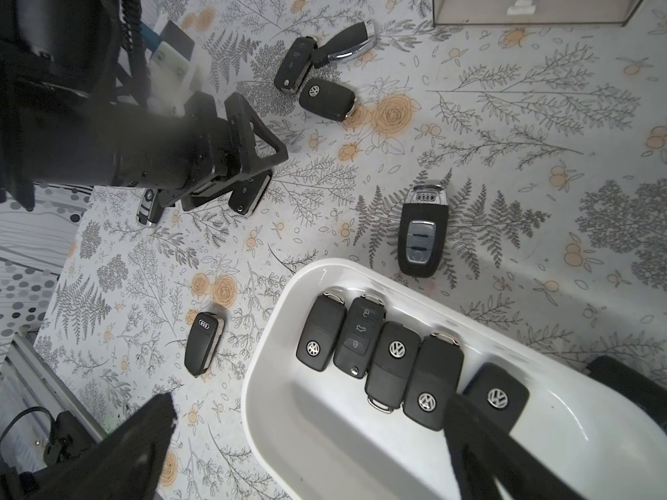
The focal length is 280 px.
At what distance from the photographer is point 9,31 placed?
126mm

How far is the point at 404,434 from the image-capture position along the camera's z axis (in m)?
0.242

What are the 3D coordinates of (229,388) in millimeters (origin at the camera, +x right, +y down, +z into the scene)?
(-119, 145, 306)

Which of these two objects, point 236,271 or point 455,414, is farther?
point 236,271

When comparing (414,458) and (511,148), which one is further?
(511,148)

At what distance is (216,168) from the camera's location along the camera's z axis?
0.714 ft

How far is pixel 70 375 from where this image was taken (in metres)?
0.397

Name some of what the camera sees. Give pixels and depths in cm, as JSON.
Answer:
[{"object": "Audi key", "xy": [204, 343], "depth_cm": 30.4}]

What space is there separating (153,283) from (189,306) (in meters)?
0.078

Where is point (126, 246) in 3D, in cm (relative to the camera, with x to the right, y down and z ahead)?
(-32.0, -0.4, 40.4)

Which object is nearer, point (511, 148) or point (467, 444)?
point (467, 444)

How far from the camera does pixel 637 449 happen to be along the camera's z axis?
19.9 cm

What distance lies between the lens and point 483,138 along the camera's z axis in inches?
10.52

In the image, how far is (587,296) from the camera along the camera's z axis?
22.5 centimetres

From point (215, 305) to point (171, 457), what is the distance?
174 millimetres

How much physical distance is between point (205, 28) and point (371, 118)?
1.103 feet

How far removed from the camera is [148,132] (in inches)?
7.79

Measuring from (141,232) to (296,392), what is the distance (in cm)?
32.2
